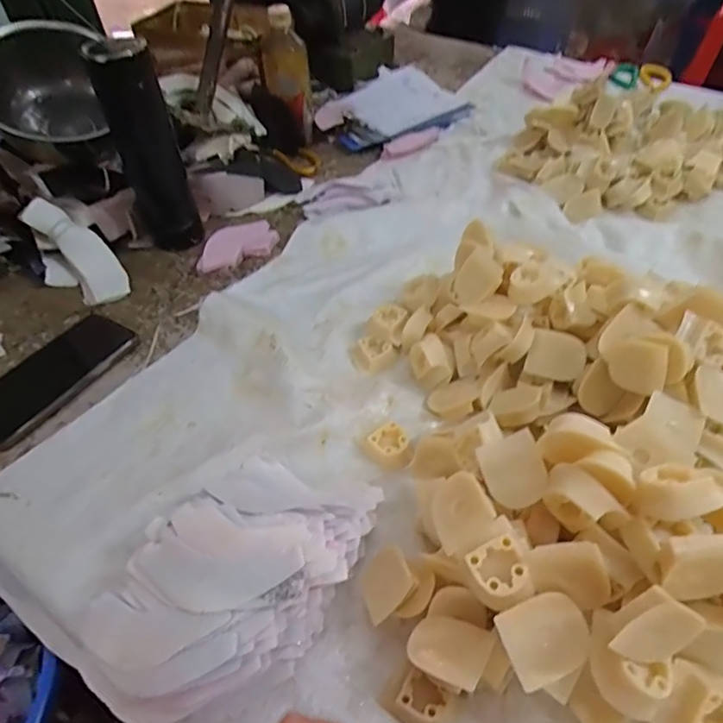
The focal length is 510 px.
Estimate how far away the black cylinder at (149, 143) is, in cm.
58.7
